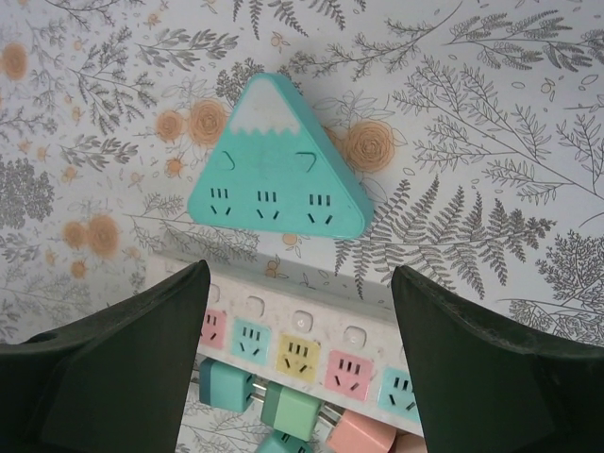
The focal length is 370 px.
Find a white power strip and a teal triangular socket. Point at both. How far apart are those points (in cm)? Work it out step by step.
White power strip: at (327, 346), depth ≈ 28.2 cm
Teal triangular socket: at (276, 175), depth ≈ 27.1 cm
Difference across the image ≈ 13.5 cm
Depth difference = 28.2 - 27.1 = 1.1 cm
Total distance = √(difference across the image² + depth difference²) = √(13.5² + 1.1²) = 13.5 cm
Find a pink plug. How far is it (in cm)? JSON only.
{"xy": [357, 433], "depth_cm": 28.4}
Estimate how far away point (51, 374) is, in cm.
5.7
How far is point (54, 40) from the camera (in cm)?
38.6
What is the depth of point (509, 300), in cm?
26.3
